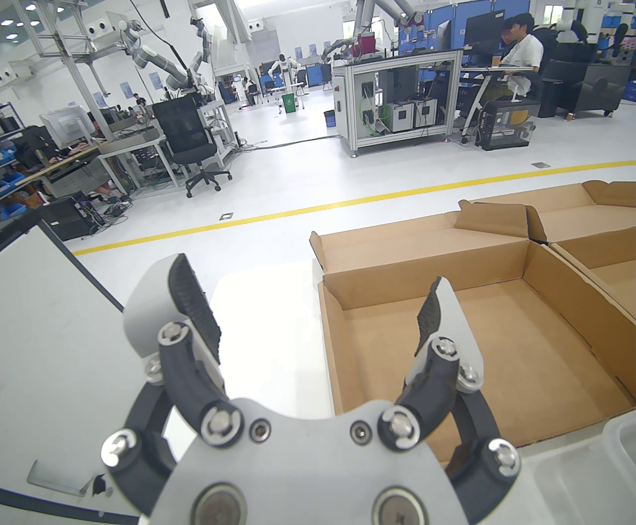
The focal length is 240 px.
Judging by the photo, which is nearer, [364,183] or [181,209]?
[364,183]

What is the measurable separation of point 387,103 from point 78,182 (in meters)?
4.115

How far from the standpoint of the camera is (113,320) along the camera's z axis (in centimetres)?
51.7

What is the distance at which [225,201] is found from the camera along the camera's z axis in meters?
2.645

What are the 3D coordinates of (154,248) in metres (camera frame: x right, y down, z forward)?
(-1.423, -0.160, 2.133)

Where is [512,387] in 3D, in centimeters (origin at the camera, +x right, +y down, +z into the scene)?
(22.5, 13.4, 24.8)

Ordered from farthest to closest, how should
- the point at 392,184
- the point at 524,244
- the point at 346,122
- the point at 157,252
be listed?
the point at 346,122 > the point at 392,184 > the point at 157,252 > the point at 524,244

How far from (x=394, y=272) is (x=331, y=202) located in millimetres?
1959

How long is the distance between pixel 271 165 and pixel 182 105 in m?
1.225

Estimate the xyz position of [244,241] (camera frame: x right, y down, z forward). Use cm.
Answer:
(-54.5, -20.2, 196.7)

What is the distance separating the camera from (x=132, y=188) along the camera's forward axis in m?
3.532

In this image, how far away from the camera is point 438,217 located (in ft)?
1.837

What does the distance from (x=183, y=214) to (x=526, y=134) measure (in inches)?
154.24

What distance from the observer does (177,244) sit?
2118mm

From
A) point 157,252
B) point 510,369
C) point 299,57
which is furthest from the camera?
point 299,57

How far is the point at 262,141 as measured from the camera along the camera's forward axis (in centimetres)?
412.7

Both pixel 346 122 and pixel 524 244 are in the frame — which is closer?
pixel 524 244

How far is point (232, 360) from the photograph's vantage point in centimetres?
34.3

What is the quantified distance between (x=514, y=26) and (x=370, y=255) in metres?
3.493

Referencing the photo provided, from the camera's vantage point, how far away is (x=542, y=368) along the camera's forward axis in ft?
0.833

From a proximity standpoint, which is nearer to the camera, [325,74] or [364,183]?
[364,183]

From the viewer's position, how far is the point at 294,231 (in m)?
1.938

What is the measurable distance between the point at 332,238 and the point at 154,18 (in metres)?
4.947
